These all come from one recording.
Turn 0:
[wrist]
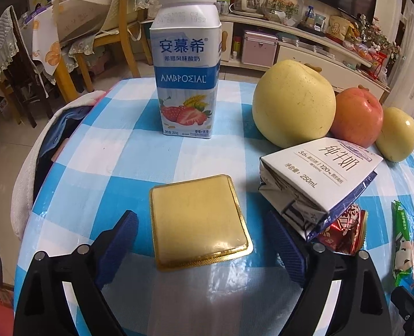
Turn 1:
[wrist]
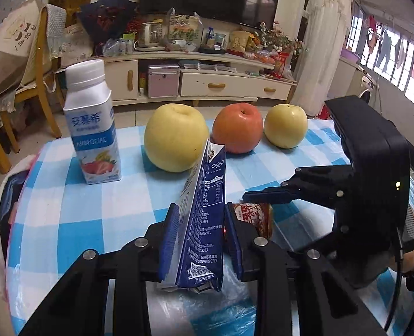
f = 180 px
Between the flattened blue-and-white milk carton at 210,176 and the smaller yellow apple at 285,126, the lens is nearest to the flattened blue-and-white milk carton.
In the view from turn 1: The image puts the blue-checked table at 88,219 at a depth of 147 millimeters.
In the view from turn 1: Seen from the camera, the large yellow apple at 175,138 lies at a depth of 175 millimeters.
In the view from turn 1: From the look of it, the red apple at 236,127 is 226 millimeters from the camera.
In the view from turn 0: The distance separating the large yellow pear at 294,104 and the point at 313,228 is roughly 84 millimeters.
